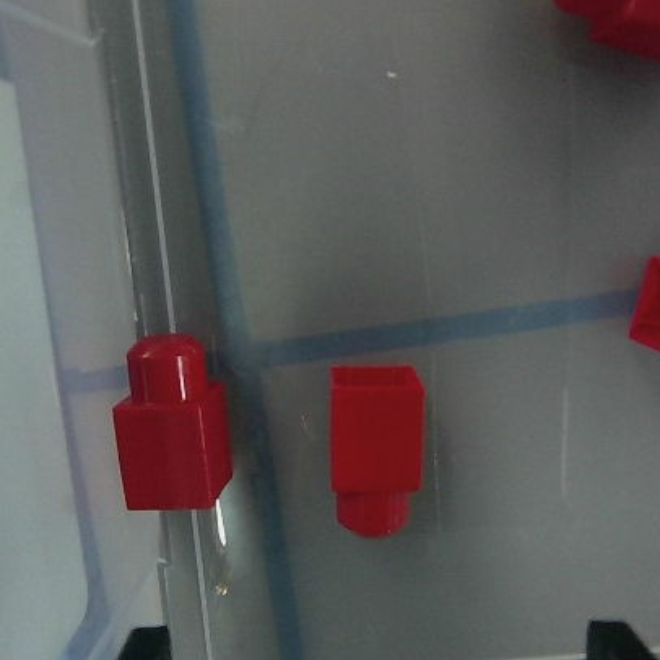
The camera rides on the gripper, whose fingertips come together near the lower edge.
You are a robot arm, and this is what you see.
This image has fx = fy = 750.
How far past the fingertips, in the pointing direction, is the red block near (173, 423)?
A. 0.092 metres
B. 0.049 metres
A. 0.092 metres
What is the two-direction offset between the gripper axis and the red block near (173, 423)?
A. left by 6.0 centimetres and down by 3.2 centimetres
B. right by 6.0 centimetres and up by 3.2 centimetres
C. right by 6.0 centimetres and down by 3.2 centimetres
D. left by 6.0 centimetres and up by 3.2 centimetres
D. left by 6.0 centimetres and up by 3.2 centimetres
